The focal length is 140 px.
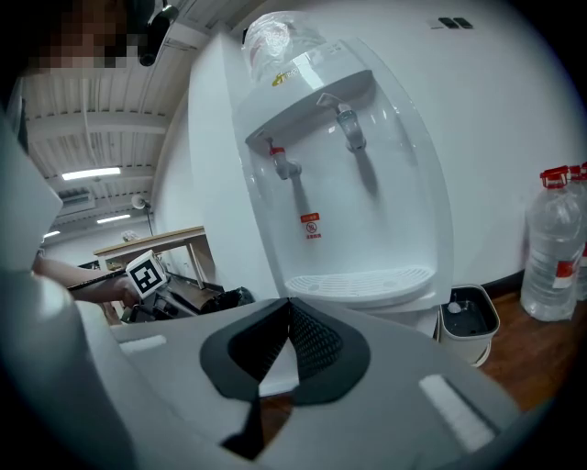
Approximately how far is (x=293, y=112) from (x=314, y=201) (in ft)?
0.488

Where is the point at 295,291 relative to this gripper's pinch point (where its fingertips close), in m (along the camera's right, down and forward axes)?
(0.012, 0.046, 0.110)

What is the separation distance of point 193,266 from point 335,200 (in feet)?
6.972

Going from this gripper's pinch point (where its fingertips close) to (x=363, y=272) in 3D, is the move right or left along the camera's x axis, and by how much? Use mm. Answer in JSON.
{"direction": "right", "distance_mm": 119}

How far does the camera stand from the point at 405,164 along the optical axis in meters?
0.138

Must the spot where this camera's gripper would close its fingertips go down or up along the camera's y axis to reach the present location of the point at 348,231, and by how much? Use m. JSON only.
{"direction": "up", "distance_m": 0.053}

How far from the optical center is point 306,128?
0.195 metres

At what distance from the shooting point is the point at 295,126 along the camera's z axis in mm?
197

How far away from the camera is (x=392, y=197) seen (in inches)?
6.34

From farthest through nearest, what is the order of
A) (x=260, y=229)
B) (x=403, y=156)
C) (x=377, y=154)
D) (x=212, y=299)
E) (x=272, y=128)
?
(x=212, y=299)
(x=260, y=229)
(x=272, y=128)
(x=377, y=154)
(x=403, y=156)

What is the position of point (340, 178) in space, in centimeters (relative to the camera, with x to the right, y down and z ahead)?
(7.1, -7.9, 19.3)

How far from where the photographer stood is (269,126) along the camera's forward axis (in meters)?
0.201

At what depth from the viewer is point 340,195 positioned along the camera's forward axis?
0.198m

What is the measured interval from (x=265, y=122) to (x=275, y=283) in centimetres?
51.5

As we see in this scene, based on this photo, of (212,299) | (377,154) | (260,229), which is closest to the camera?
(377,154)

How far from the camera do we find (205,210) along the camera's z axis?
731 millimetres

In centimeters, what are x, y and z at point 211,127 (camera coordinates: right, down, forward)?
(-44.6, -57.1, 58.3)

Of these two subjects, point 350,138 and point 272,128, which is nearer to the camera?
point 350,138

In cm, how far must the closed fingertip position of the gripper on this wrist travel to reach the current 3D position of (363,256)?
14.8

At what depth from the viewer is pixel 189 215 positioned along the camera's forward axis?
1465mm

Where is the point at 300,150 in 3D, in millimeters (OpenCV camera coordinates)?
(12, -137, 212)

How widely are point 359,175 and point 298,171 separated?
99 millimetres

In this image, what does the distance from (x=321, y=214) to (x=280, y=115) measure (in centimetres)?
17.6

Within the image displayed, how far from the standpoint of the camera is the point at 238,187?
537mm

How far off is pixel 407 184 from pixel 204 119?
1047 millimetres

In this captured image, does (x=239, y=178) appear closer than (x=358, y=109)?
No

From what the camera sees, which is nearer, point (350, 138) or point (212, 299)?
point (350, 138)
